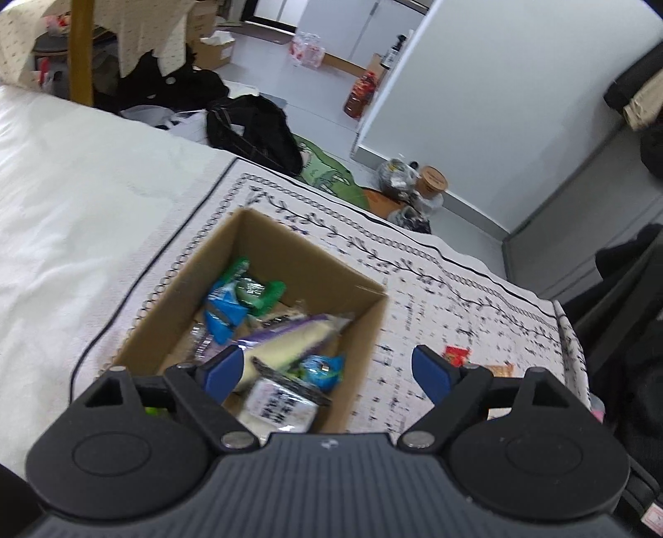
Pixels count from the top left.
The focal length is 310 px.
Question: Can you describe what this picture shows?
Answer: A black gripper with blue pads is held over an open box of wrapped items on a patterned white cloth, with a cluttered room behind it.

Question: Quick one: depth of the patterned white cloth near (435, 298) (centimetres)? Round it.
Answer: Roughly 39 cm from the viewpoint.

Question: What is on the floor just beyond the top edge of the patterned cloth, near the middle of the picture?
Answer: It is a green mat or cloth with a cartoon-like design on it.

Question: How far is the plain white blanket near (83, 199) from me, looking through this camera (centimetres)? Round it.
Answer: I'd estimate 29 cm.

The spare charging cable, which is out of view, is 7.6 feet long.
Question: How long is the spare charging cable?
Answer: The spare charging cable is 7.6 feet long.

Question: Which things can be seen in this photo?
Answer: There is a black gripper with blue pads, an open cardboard box of wrapped items, a patterned cloth, a white sheet, a black bag, a green mat and some dark clothing.

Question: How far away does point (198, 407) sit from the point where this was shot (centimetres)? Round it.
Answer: Roughly 7 cm.

